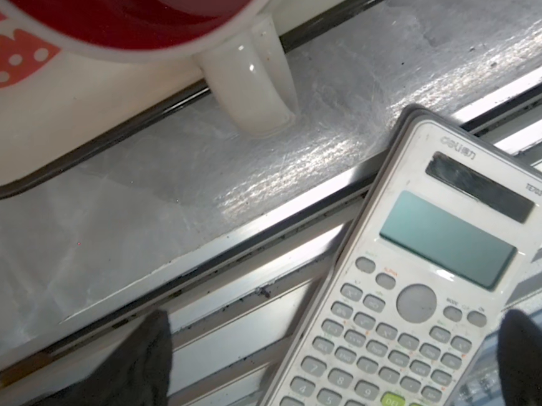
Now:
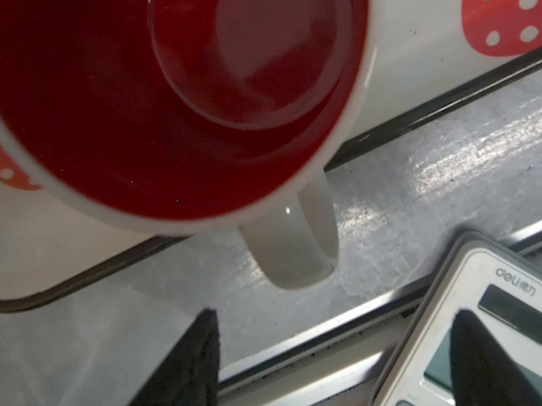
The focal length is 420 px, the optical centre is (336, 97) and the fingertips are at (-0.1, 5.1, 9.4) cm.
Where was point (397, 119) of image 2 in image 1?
[348, 1]
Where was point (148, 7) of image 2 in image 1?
out of view
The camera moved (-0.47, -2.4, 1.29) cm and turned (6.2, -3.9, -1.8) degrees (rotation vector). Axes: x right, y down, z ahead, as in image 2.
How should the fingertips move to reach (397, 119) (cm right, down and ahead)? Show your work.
In image 1: (348, 1)
Lens distortion: small, but non-square pixels can throw off triangulation
Depth by eye: about 14.9 cm
Right of the camera = (x - centre x) * depth / focal length = (397 - 336) * 14.9 / 420 = 2.2 cm
Down from the camera = (y - centre y) * depth / focal length = (119 - 97) * 14.9 / 420 = 0.8 cm
Offset = (right, down, depth) - fingertips = (2.2, 0.8, 14.9) - (-0.1, 5.1, 9.4) = (2.3, -4.3, 5.5) cm
If I closed now, would that point be between the fingertips? no
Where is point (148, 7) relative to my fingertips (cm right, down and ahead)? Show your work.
In image 1: out of view, so can't triangulate
Depth by eye: about 14.7 cm
Right of the camera: about -6.6 cm
Down from the camera: about -2.9 cm
Offset = (right, down, depth) - fingertips = (-6.6, -2.9, 14.7) - (-0.1, 5.1, 9.4) = (-6.5, -8.0, 5.3) cm
If I closed now, would that point be between the fingertips? no
